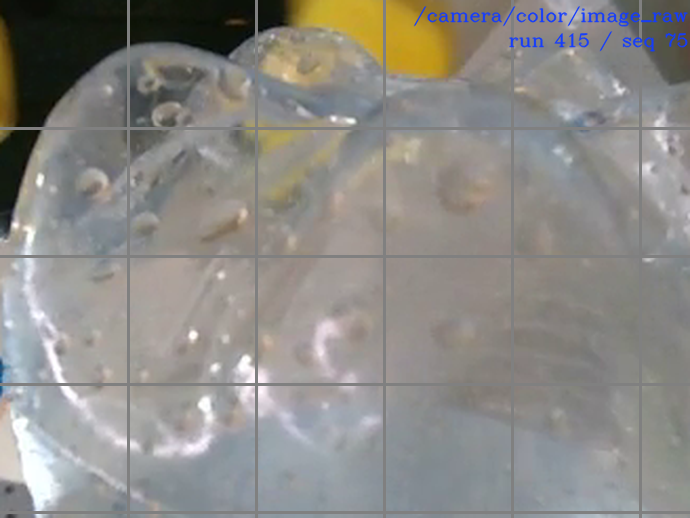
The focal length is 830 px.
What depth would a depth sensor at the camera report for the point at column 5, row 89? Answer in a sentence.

In camera coordinates, the point at column 5, row 89 has a depth of 120 millimetres.

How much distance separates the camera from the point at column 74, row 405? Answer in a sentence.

By my estimate, the point at column 74, row 405 is 68 millimetres from the camera.

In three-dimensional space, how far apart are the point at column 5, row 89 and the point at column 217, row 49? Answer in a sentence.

The vector from the point at column 5, row 89 to the point at column 217, row 49 has a length of 109 millimetres.

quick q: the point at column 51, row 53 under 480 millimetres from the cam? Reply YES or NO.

YES.

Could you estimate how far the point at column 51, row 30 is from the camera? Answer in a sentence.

From the viewpoint of this photo, the point at column 51, row 30 is 198 millimetres away.

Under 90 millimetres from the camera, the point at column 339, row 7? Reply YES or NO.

NO.

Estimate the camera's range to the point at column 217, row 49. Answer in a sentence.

The depth of the point at column 217, row 49 is 223 millimetres.

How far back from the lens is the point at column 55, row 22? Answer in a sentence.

The point at column 55, row 22 lies at roughly 198 millimetres from the camera.

